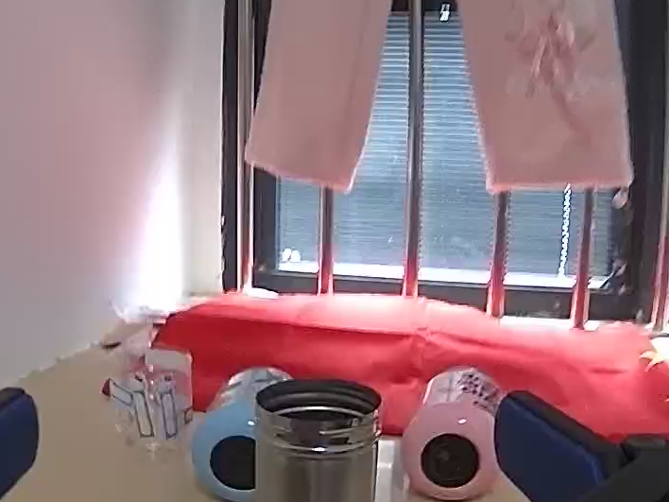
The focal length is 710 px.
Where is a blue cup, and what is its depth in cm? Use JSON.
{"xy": [234, 441], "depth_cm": 49.1}
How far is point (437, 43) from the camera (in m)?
1.004
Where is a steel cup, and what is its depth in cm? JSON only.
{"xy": [315, 478], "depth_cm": 32.2}
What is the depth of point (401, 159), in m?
1.047
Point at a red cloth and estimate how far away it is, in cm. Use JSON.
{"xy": [419, 351], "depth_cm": 78.7}
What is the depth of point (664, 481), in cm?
7.6
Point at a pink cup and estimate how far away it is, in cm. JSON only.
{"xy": [452, 445], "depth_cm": 49.2}
